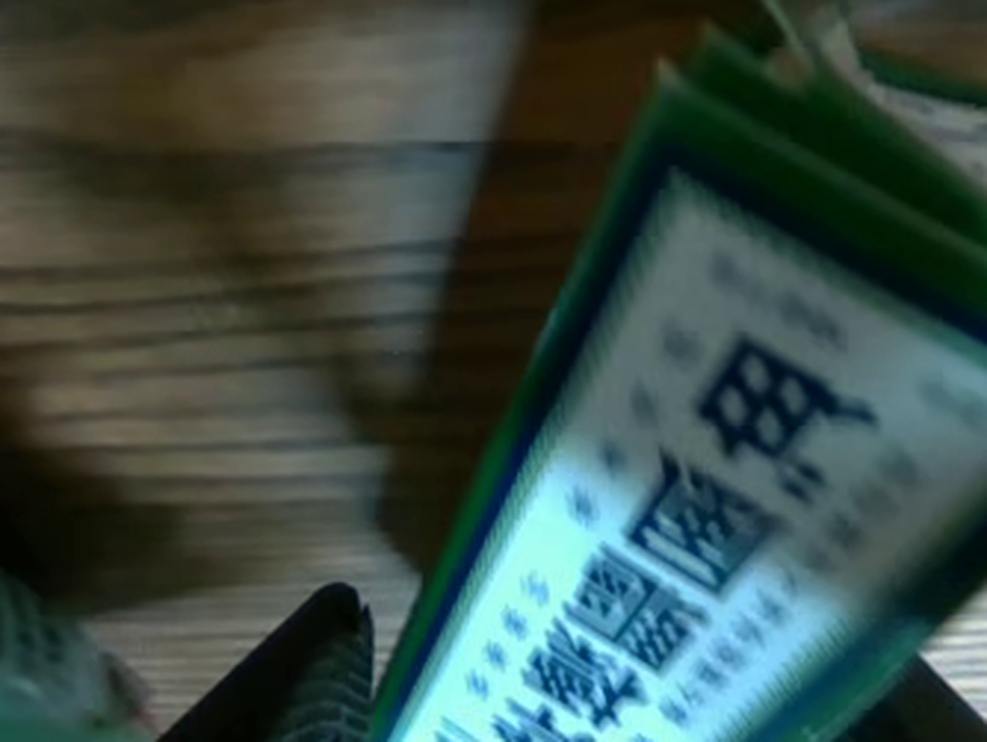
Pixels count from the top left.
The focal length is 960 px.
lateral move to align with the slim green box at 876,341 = right by 1.8 cm
